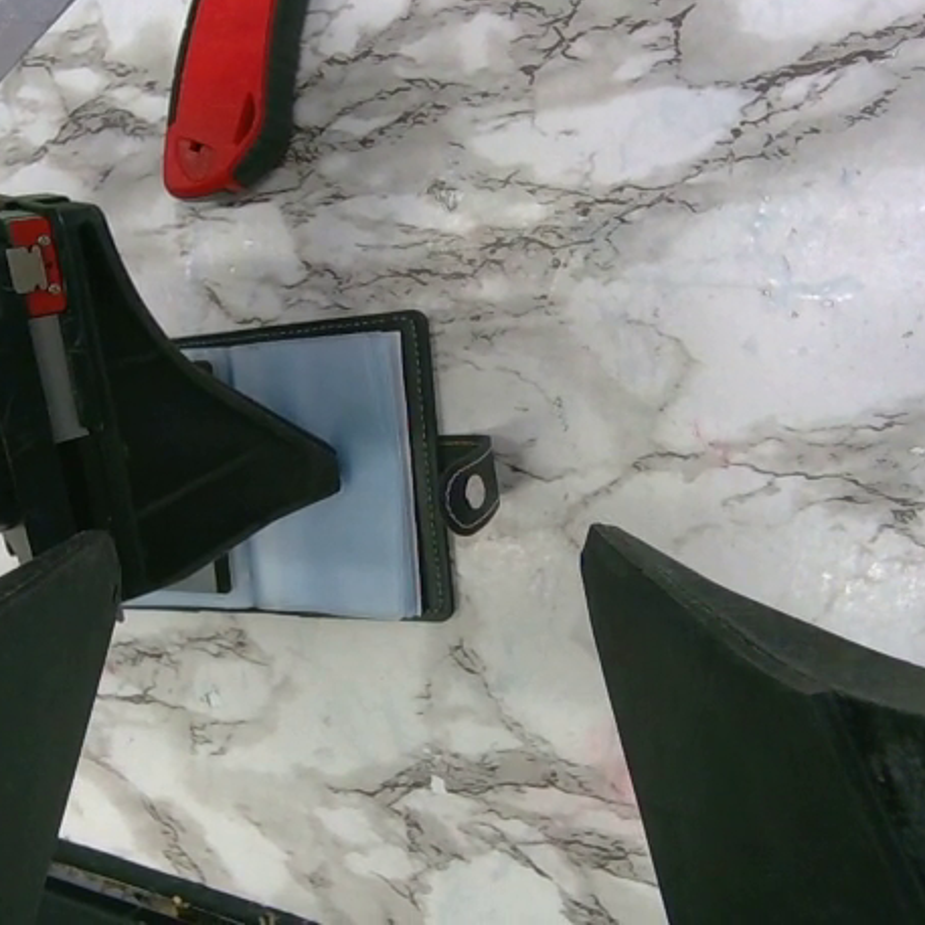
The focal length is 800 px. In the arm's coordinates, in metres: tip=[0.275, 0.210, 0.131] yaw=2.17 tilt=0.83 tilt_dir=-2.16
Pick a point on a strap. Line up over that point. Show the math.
Strap: pixel (470, 500)
Where the gripper would land: (485, 470)
Error right in the image ≈ -0.004 m
Error up in the image ≈ -0.009 m
Image right, in the arm's axes = (cos(yaw), sin(yaw)) = (cos(2.17), sin(2.17)) = (-0.564, 0.826)
Image up, in the arm's axes = (-sin(yaw), cos(yaw)) = (-0.826, -0.564)
Move = error right · image right + error up · image up = -0.004 · (-0.564, 0.826) + (-0.009) · (-0.826, -0.564) = (0.010, 0.002) m
New position = tip + move = (0.275, 0.210) + (0.010, 0.002) = (0.285, 0.212) m
Distance to move = √(0.010² + 0.002²) = 0.010 m
Lined up before moving (within 0.02 m)? 0.010 < 0.02, so yes
